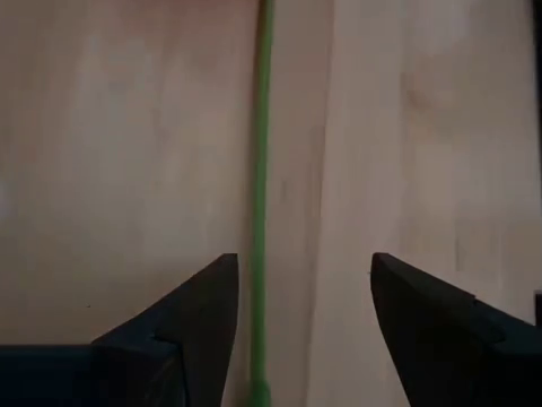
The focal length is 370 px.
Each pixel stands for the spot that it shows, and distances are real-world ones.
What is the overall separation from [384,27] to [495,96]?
10.0 cm

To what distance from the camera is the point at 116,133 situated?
4.33 inches

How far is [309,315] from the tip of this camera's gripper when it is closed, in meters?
0.036

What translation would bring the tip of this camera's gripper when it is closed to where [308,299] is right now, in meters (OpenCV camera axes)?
(0.003, 0.016, 0.029)

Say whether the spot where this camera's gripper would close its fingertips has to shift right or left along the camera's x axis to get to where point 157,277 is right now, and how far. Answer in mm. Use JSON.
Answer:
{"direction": "left", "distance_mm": 45}

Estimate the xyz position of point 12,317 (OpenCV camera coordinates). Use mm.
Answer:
(-65, 29, 92)

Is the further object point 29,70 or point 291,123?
point 291,123

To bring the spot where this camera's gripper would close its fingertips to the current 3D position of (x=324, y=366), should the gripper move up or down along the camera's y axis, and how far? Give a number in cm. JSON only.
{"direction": "down", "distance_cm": 4.2}

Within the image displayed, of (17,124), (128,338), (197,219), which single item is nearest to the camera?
(128,338)

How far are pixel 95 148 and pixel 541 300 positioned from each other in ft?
0.856

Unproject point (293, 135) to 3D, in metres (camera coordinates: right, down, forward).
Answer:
(0.009, -0.027, 0.143)

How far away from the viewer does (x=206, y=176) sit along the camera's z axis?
123 millimetres

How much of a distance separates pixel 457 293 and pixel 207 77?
102mm

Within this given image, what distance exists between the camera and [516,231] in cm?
22.3

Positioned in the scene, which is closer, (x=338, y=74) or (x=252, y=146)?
(x=252, y=146)

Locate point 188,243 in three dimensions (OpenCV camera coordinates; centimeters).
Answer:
(-2.6, 1.3, 11.7)

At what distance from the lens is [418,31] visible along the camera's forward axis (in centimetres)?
19.5

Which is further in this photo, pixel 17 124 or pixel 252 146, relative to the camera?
pixel 252 146

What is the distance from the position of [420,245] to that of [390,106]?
0.068 meters

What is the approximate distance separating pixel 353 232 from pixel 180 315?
0.335 ft

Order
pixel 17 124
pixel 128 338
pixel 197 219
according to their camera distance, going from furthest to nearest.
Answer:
pixel 197 219 → pixel 17 124 → pixel 128 338

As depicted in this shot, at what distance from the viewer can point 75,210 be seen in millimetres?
102

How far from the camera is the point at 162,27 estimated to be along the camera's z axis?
0.121 m

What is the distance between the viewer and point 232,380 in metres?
0.119

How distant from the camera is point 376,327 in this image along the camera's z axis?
154mm

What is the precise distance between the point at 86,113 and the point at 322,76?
0.094m

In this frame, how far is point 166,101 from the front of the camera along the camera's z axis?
119 millimetres
